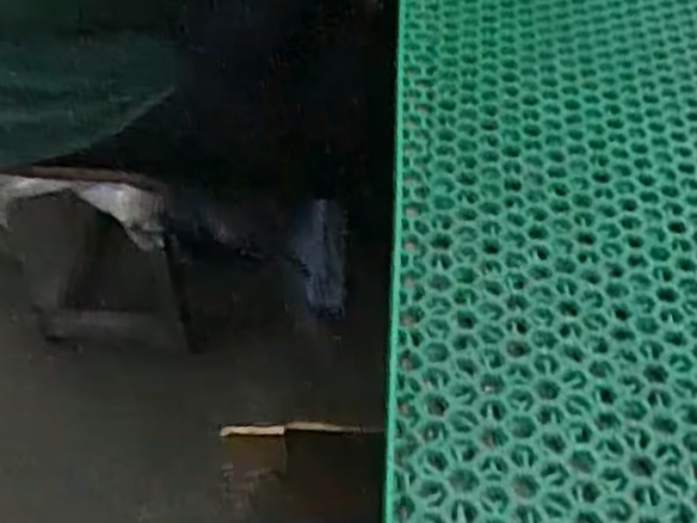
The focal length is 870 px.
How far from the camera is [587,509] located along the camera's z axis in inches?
11.02

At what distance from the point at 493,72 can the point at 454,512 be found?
0.828ft

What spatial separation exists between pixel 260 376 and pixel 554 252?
2.924 feet

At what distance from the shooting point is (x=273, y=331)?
118.5 cm

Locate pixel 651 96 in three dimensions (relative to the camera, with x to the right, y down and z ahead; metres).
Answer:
(0.156, -0.084, 0.439)

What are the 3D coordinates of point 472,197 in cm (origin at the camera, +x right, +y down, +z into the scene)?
(5.6, -2.8, 38.4)

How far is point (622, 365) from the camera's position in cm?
32.2

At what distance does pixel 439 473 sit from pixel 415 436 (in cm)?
1.7

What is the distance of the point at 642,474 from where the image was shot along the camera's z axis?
0.950 ft

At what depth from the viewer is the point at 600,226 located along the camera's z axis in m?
0.375

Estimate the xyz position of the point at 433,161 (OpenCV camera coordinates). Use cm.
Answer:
(4.1, -4.5, 40.1)

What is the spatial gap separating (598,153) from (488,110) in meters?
0.058

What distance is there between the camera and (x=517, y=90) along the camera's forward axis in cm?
43.9

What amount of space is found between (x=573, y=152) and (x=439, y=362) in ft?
0.475

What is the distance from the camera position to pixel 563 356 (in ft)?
1.066

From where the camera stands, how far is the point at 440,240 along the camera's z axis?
0.365m

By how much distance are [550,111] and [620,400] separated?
17.2 centimetres

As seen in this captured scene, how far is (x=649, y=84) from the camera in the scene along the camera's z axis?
0.446 meters
